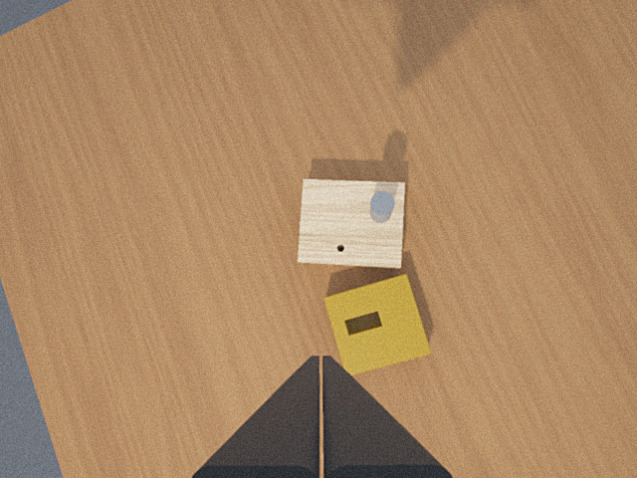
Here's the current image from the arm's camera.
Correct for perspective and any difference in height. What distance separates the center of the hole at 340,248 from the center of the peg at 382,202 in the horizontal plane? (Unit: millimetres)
42
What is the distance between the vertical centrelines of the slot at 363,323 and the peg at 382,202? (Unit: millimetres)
88
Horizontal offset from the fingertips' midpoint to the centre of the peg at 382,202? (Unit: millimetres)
93
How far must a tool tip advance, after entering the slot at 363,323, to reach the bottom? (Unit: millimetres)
19
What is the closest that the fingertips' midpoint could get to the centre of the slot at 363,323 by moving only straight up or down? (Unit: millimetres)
14
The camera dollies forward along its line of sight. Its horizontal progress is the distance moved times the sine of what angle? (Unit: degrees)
8
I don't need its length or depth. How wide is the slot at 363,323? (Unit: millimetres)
12
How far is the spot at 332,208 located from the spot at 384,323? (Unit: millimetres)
99
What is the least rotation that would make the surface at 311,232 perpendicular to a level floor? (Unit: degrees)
90
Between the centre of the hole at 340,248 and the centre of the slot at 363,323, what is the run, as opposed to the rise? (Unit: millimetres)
61
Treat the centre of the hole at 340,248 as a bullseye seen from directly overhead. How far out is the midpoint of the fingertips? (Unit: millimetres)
60
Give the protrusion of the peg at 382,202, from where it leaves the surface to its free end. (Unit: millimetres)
42
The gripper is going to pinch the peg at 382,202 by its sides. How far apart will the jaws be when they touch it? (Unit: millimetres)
17
